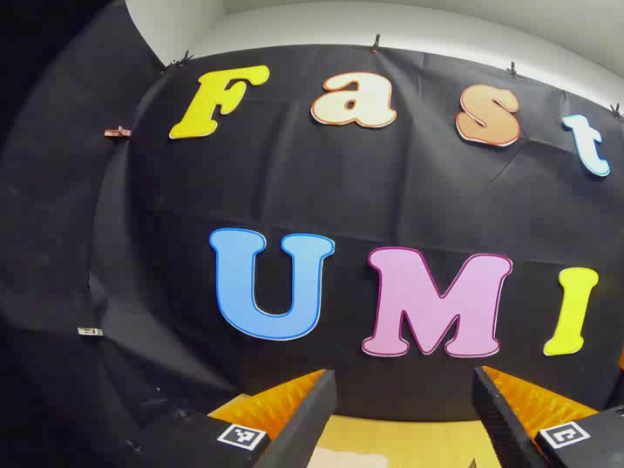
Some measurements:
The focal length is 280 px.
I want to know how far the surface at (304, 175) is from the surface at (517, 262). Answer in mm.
About 546 mm, straight-line.

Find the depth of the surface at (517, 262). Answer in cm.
It's roughly 50 cm from the lens.

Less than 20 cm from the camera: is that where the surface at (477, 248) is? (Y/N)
N

